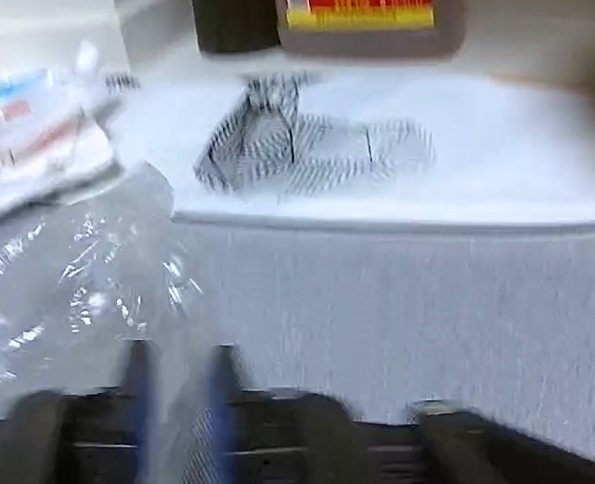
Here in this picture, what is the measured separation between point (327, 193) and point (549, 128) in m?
0.12

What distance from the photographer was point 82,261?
30.4cm

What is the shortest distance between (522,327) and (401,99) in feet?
0.61

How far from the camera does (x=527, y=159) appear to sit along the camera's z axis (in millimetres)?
309

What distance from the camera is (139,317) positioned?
10.41 inches

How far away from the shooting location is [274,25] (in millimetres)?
541

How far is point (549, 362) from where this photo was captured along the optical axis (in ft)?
0.68

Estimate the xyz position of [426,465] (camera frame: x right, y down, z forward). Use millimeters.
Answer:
(17, 28, 83)

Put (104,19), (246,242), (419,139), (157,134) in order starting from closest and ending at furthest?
(246,242)
(419,139)
(157,134)
(104,19)

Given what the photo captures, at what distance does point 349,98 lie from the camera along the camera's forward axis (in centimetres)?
38.7

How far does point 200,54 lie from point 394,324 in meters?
0.40

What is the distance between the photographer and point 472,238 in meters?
0.27

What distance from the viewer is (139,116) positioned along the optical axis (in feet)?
1.41

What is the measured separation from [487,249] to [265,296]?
87 mm

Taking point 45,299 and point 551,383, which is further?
point 45,299

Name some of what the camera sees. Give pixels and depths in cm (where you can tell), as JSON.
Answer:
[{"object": "crumpled clear plastic bag", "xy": [60, 291]}, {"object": "grey mat", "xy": [422, 319], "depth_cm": 23.6}]

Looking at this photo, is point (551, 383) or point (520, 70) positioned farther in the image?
point (520, 70)

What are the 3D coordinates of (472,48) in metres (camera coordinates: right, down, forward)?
(0.136, -0.143, 0.505)
